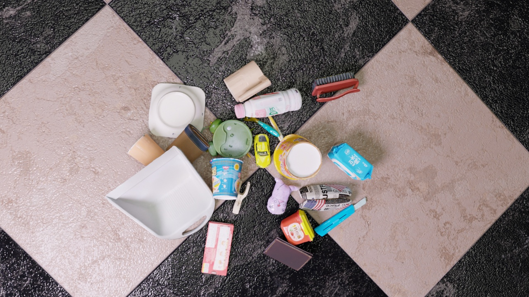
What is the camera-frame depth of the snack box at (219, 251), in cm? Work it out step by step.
Edge pixels: (221, 222), (213, 274)
True size across the line of sight: about 15.7 cm
Size in the image = sqrt((221 - 213)^2 + (274 - 222)^2) = 53 px
Focal length: about 380 px
Depth = focal length * true size / size in the image = 380 * 15.7 / 53 = 112.6 cm
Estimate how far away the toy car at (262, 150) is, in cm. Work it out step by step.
Edge pixels: (260, 133), (263, 168)
True size across the line of sight: about 10.5 cm
Size in the image = sqrt((263 - 260)^2 + (168 - 133)^2) = 35 px
Depth = focal length * true size / size in the image = 380 * 10.5 / 35 = 114.0 cm
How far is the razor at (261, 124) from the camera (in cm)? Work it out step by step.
Edge pixels: (244, 117), (279, 135)
True size across the line of sight: about 11.9 cm
Size in the image = sqrt((279 - 244)^2 + (135 - 117)^2) = 39 px
Depth = focal length * true size / size in the image = 380 * 11.9 / 39 = 115.9 cm
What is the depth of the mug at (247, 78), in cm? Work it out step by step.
Edge pixels: (230, 93), (262, 72)
True size across the line of sight: about 11.1 cm
Size in the image = sqrt((262 - 230)^2 + (93 - 72)^2) = 38 px
Depth = focal length * true size / size in the image = 380 * 11.1 / 38 = 111.0 cm
